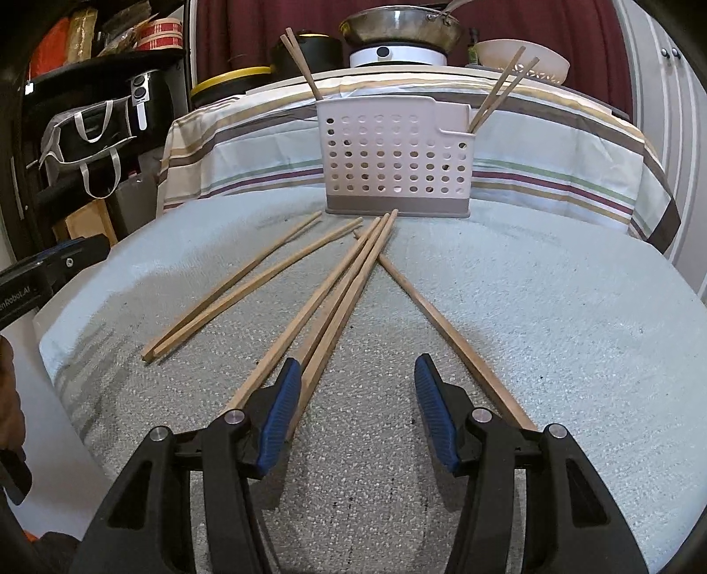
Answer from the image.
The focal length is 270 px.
the pale foam-covered counter near [553, 309] range from camera ... 16 centimeters
closest to lens, the surface at [407, 241] or the surface at [340, 493] ... the surface at [340, 493]
range the pale foam-covered counter near [553, 309] to the surface at [514, 326] ... 4 centimeters
lens-to-perforated white utensil caddy near [393, 159] distance ... 28 centimeters
more distant: the surface at [514, 326] or the surface at [433, 75] ... the surface at [433, 75]
